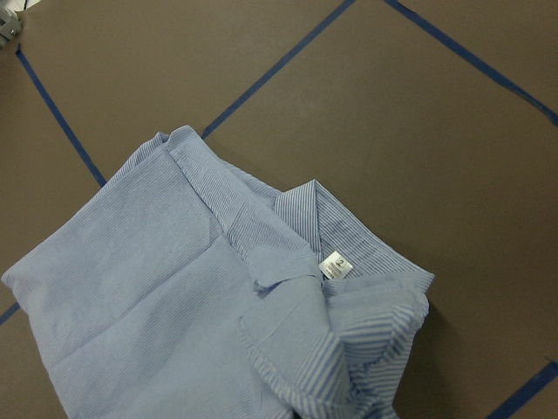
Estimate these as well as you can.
Of the spot at pixel 173,348 and the spot at pixel 404,374, the one sitting further away is the spot at pixel 173,348.
The distance of the spot at pixel 17,184 from the spot at pixel 173,348 is about 32.7cm.
Taking depth into account, the spot at pixel 246,119 and the spot at pixel 481,352 are 33.0cm apart.
